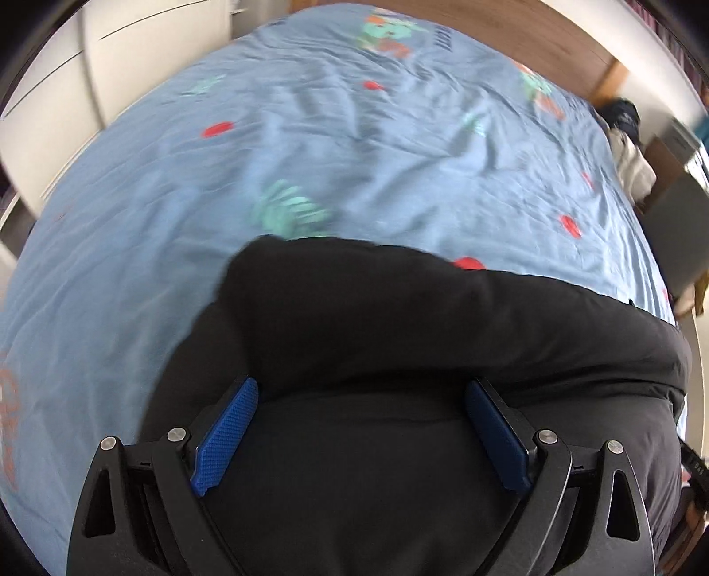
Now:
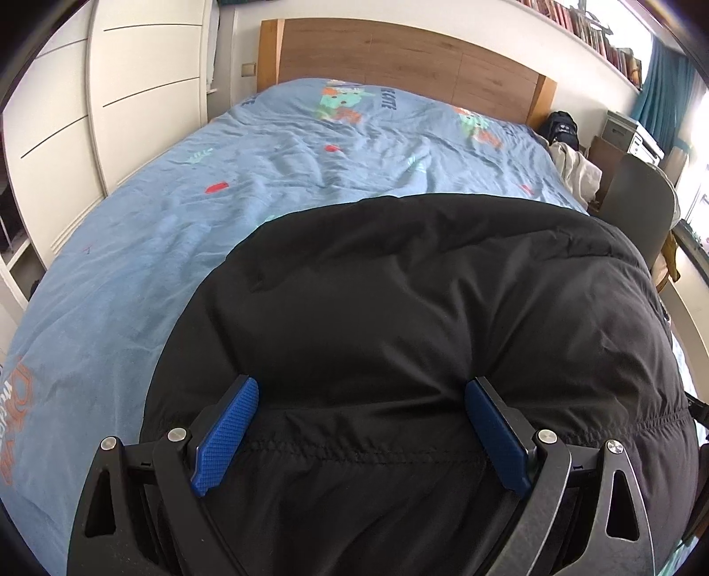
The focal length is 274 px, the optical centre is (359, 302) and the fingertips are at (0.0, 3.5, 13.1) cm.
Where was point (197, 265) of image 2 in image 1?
[176, 258]
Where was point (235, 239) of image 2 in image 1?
[227, 223]
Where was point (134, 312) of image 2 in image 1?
[106, 319]
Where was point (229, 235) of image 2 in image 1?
[219, 212]
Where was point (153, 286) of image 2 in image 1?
[125, 285]
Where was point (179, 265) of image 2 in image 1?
[155, 254]
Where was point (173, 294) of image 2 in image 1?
[147, 301]
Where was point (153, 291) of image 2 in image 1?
[125, 292]
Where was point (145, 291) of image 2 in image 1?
[116, 290]
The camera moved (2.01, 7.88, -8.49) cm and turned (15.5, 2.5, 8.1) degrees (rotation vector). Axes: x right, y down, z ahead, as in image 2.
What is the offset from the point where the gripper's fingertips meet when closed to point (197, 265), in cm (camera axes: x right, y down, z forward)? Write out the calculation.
Same point in image 1: (176, 258)
Lens distortion: noticeable, but triangulation still works here
Corrected for the turn = (176, 258) rotated by (-15.5, -2.5, -8.1) degrees = (158, 360)
Disparity in y = 360 - 265 = 95 px
Pixels from centre = 360 - 302 = 58 px
Depth = (focal length · move down - pixels from centre · move ahead) / disparity = (274 · 7.88 - 58 · (-8.49)) / 95 = (2159.12 - (-492.42)) / 95 = 2651.54 / 95 = 27.9 cm
Right of the camera ≈ -19.0 cm
Down from the camera ≈ -4.3 cm
Offset = (right, down, depth) - fingertips = (-19.0, -4.3, 27.9) - (0.0, 3.5, 13.1) = (-19.0, -7.8, 14.8) cm
Is that point where the fingertips would close? no
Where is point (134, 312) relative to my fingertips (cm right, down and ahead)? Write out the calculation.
Same point in image 1: (106, 319)
Lens distortion: too large to triangulate
Depth ≈ 21.8 cm
Right of the camera ≈ -23.9 cm
Down from the camera ≈ 1.0 cm
Offset = (right, down, depth) - fingertips = (-23.9, 1.0, 21.8) - (0.0, 3.5, 13.1) = (-23.9, -2.5, 8.7) cm
Is that point where the fingertips would close? no
